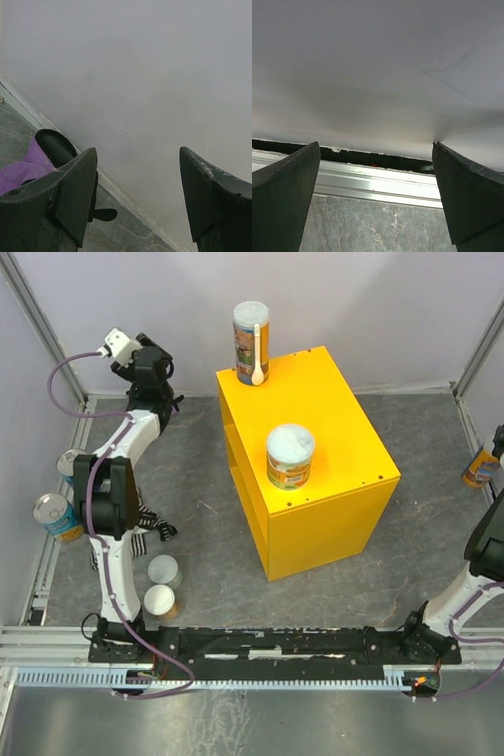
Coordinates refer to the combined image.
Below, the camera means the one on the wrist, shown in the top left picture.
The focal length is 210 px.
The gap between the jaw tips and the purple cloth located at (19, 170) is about 187 mm.
